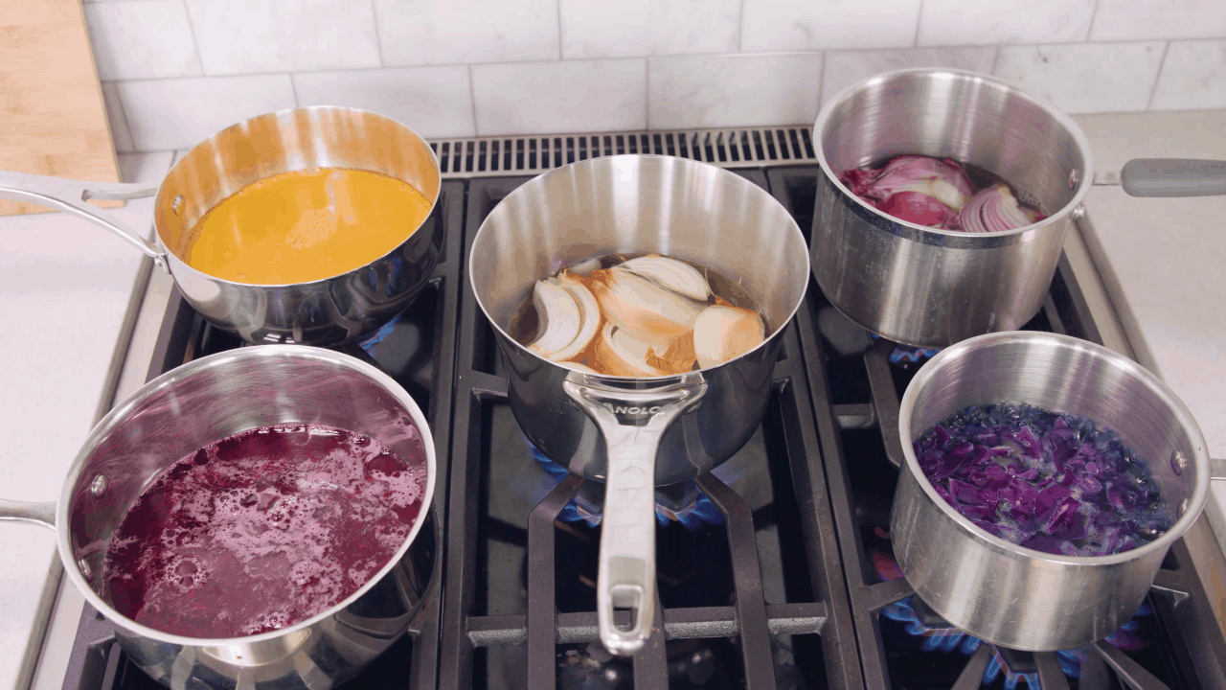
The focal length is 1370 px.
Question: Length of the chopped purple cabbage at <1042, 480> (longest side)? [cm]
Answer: About 14.3 cm.

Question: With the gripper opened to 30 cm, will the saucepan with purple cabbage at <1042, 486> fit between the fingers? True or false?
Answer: True.

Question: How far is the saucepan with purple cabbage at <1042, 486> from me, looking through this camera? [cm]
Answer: About 73.1 cm.

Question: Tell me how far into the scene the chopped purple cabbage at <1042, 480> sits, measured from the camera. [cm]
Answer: About 73.7 cm.

